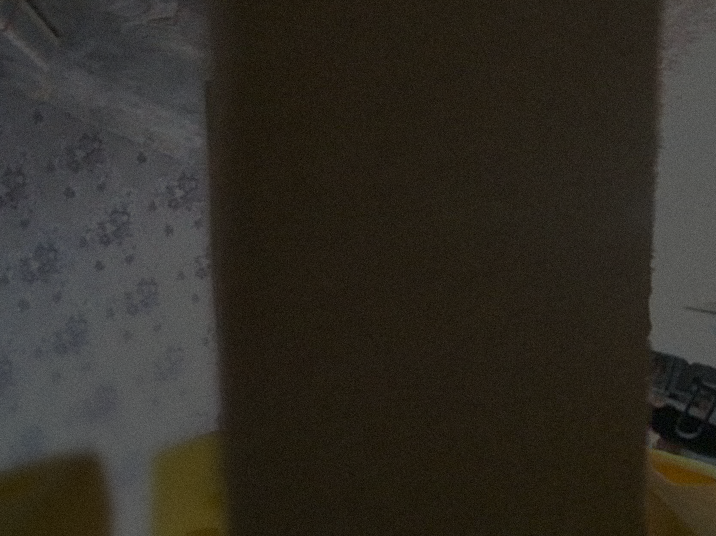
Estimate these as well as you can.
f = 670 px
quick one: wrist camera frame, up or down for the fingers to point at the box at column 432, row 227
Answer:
up
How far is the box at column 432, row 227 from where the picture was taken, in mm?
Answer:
approx. 58 mm
